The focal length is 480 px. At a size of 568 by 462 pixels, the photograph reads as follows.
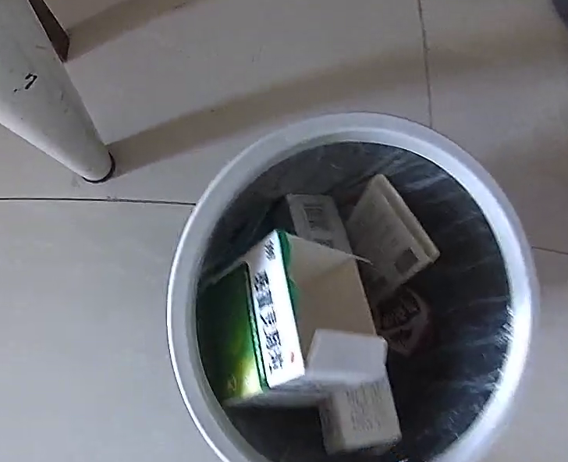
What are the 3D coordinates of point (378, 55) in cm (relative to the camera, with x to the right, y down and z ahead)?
(12.7, -22.6, 57.4)

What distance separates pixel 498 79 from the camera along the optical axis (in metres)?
0.608

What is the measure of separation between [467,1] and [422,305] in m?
0.493

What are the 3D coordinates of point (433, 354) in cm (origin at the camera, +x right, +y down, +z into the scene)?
(12.4, 9.4, 36.3)

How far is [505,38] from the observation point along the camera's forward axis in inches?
24.49

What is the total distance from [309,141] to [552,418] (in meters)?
0.571

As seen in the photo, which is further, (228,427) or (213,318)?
(213,318)

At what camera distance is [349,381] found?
0.267 meters

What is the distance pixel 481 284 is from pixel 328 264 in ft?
0.426

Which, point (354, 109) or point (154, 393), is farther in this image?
point (354, 109)

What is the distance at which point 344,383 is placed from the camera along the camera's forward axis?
26.8 centimetres

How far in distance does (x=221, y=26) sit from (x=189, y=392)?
1.488 feet

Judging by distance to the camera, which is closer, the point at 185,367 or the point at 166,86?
the point at 185,367

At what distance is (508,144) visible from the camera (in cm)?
59.7

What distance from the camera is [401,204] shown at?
0.330 m

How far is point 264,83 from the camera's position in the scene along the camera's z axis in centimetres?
54.1

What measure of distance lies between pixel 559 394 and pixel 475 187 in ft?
1.537

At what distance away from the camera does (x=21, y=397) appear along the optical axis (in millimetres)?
448

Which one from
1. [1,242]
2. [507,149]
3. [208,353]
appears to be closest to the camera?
[208,353]

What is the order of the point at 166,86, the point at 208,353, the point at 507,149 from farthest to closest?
the point at 507,149, the point at 166,86, the point at 208,353

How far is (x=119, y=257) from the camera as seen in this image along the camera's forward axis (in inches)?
19.22

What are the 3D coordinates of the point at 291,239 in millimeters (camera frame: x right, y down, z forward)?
(4, 4, 262)

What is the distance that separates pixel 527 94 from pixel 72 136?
23.82 inches
